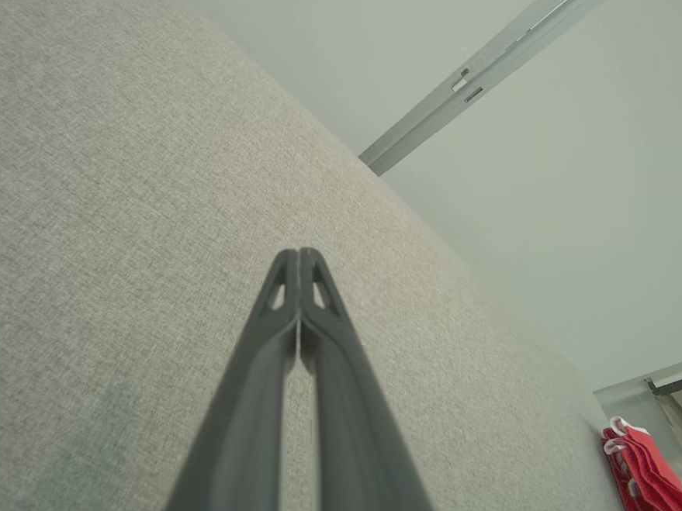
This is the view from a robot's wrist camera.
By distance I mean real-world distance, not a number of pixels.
A straight line from the point at (115,343) to the point at (614,379) would be 54 inches long.
The point at (586,84) and the point at (490,433) are 25 inches apart.
The estimated distance from the point at (109,45) to the point at (503,443) is 16 inches.
The photo places the point at (586,84) at a depth of 27 inches.
The point at (503,443) has a depth from the camera of 13 inches.
